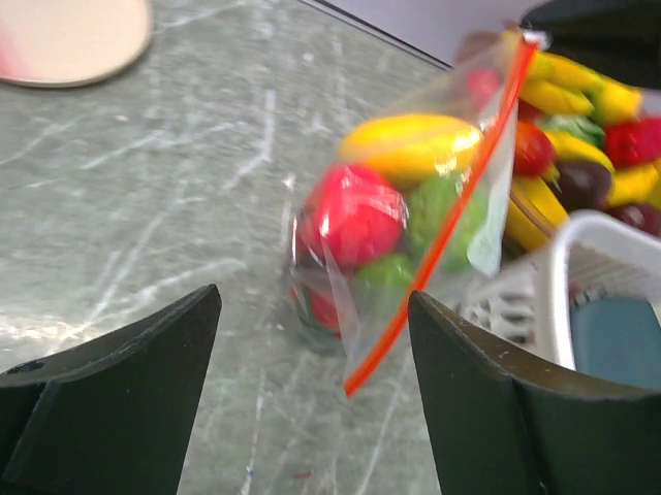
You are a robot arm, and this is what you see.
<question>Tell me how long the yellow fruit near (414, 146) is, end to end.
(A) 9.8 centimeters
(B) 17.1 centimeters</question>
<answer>A</answer>
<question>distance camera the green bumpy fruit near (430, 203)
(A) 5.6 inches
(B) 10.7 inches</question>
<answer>B</answer>
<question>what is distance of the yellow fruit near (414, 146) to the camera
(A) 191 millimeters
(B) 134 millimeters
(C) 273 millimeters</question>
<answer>C</answer>
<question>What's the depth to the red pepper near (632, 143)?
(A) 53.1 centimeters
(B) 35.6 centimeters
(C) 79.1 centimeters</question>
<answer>A</answer>
